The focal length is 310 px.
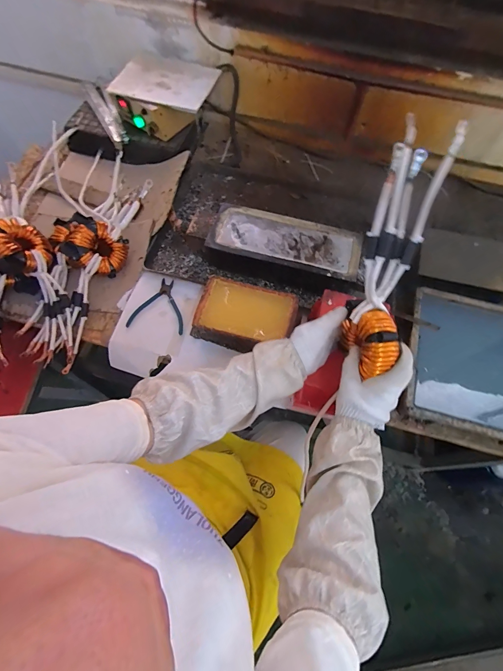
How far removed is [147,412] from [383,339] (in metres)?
0.319

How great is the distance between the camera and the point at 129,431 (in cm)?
33.9

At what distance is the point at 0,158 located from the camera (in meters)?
1.159

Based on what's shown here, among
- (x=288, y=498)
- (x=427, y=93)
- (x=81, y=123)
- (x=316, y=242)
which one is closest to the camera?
(x=288, y=498)

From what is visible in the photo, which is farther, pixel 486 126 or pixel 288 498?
pixel 486 126

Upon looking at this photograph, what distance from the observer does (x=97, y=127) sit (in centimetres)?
94.2

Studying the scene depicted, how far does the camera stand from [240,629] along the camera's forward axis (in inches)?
9.48

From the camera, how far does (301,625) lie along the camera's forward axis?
11.04 inches

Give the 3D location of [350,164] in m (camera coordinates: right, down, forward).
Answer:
(0.311, -0.530, 0.987)

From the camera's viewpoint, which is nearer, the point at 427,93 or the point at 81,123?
the point at 427,93

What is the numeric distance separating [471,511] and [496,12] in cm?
158.6

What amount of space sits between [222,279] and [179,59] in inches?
29.01

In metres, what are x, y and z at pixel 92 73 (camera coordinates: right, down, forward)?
(-0.515, -0.847, 1.060)

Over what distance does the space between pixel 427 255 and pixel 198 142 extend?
754 millimetres

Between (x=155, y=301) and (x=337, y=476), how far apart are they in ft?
1.755

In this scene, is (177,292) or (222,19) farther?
(222,19)

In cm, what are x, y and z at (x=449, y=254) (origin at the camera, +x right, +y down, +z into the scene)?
(45.4, -18.4, 71.1)

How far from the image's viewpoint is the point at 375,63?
827 mm

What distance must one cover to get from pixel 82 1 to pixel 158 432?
1.178 meters

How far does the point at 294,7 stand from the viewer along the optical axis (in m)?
0.791

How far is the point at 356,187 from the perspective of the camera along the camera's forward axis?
0.972m

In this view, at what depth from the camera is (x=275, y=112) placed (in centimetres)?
97.8

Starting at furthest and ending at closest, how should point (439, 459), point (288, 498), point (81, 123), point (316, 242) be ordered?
1. point (439, 459)
2. point (81, 123)
3. point (316, 242)
4. point (288, 498)
